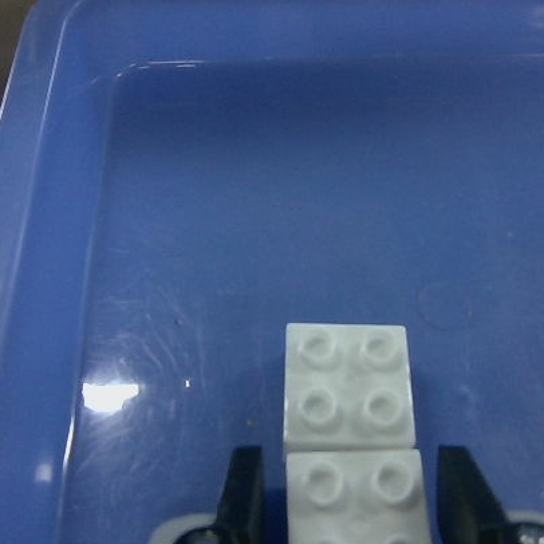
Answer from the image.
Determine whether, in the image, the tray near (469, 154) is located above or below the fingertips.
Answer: Above.
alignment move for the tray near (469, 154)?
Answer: Right 4.8 cm and up 8.9 cm.
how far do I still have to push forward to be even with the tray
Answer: About 8.0 cm.
